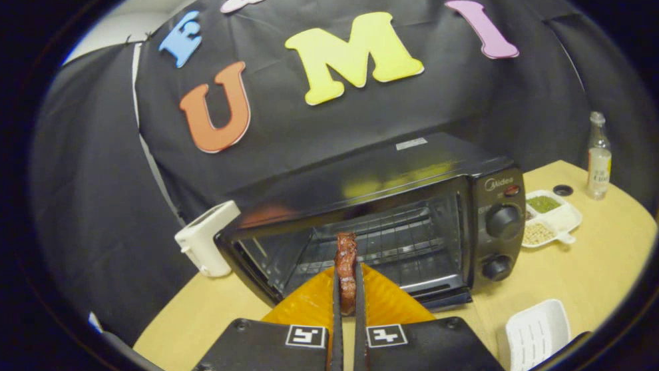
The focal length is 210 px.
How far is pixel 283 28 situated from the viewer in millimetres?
493

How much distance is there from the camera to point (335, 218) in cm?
17.9

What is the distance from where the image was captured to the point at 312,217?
0.605ft

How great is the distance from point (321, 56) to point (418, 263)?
2.030 feet

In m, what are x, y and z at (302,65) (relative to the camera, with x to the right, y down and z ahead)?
(-0.087, -0.396, 0.525)

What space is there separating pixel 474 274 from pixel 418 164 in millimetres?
158

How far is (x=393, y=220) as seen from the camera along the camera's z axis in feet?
1.273

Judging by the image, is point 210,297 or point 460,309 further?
point 210,297

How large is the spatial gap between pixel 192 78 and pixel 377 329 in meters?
0.923

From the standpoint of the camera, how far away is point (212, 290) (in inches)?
15.78

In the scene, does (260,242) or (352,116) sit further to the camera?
(352,116)

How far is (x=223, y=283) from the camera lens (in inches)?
16.72

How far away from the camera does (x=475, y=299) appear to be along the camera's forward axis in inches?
7.35

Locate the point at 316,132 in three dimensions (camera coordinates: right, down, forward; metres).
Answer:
(-0.037, -0.167, 0.573)

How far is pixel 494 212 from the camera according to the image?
14.0 centimetres

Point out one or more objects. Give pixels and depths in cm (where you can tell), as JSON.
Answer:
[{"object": "white ridged tray", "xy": [536, 333]}, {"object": "orange plate", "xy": [383, 303]}, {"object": "small dark cap", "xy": [562, 190]}, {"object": "clear bottle", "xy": [598, 163]}, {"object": "white divided dish", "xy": [550, 216]}, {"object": "black toaster oven", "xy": [383, 219], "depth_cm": 40.2}]

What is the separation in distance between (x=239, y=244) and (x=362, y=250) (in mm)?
201

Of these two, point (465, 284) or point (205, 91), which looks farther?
point (205, 91)
